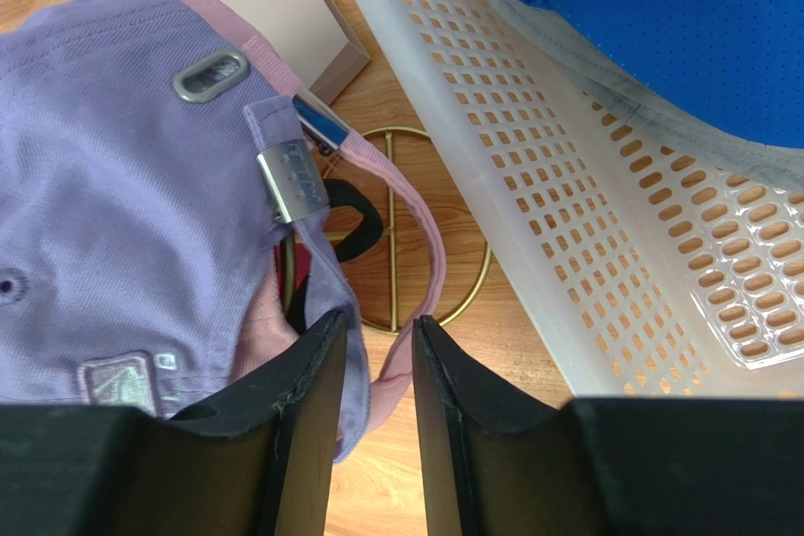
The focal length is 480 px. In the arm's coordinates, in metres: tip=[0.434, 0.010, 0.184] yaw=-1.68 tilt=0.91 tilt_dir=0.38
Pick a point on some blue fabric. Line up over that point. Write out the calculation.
Blue fabric: pixel (750, 62)
Spot straight below the gripper: (520, 268)
Gap right in the picture ≈ 0.098 m
Gap up in the picture ≈ 0.086 m
Picture right, in the arm's axes = (cos(yaw), sin(yaw)) = (cos(-1.68), sin(-1.68)) = (-0.109, -0.994)
Picture up, in the arm's axes = (-sin(yaw), cos(yaw)) = (0.994, -0.109)
Move = gap right × picture right + gap up × picture up = 0.098 × (-0.109, -0.994) + 0.086 × (0.994, -0.109) = (0.075, -0.107) m
Goal = tip + move = (0.434, 0.010) + (0.075, -0.107) = (0.509, -0.097) m
Distance to move = √(0.075² + (-0.107)²) = 0.131 m
Lined up to begin with (within 0.02 m)? 0.131 ≥ 0.02, so no
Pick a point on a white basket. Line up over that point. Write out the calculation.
White basket: pixel (680, 266)
Spot straight below the gripper: (520, 268)
Gap right in the picture ≈ 0.082 m
Gap up in the picture ≈ 0.006 m
Picture right, in the arm's axes = (cos(yaw), sin(yaw)) = (cos(-1.68), sin(-1.68)) = (-0.109, -0.994)
Picture up, in the arm's axes = (-sin(yaw), cos(yaw)) = (0.994, -0.109)
Move = gap right × picture right + gap up × picture up = 0.082 × (-0.109, -0.994) + 0.006 × (0.994, -0.109) = (-0.003, -0.082) m
Goal = tip + move = (0.434, 0.010) + (-0.003, -0.082) = (0.431, -0.072) m
Distance to move = √((-0.003)² + (-0.082)²) = 0.082 m
Lined up to begin with (within 0.02 m)? 0.082 ≥ 0.02, so no
